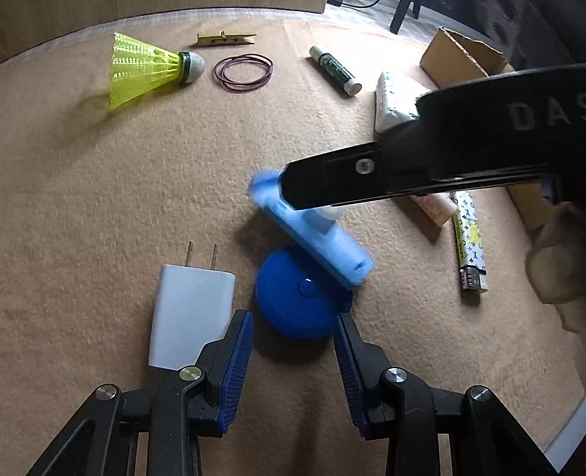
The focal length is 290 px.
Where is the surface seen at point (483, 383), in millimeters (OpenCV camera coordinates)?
(130, 99, 148)

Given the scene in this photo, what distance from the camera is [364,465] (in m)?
0.12

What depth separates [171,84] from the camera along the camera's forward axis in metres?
0.20

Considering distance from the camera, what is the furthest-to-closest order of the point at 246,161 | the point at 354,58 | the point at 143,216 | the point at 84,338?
the point at 354,58, the point at 246,161, the point at 143,216, the point at 84,338

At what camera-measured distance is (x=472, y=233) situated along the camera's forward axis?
7.23 inches

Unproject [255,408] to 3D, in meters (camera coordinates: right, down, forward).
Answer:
(-0.018, 0.083, 0.123)

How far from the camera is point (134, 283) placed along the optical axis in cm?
13.5

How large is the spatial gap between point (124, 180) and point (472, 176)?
7.13 inches

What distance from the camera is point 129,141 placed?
0.558ft

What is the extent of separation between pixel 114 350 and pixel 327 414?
11.4cm

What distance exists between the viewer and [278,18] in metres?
0.29

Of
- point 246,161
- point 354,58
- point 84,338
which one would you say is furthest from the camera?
point 354,58

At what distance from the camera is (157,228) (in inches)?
5.91

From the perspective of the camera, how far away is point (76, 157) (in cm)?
15.7

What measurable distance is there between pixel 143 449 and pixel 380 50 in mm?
431

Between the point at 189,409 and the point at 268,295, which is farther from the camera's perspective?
the point at 268,295

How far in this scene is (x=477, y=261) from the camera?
17.4cm

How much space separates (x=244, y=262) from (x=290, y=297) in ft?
0.11

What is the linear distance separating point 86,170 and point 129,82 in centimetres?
6.7

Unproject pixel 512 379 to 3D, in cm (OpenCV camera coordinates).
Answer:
(16.7, 10.6, 15.2)

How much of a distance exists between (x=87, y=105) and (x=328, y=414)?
28.0 centimetres

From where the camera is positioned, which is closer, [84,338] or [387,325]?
[84,338]

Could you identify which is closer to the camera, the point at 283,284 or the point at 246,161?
the point at 283,284
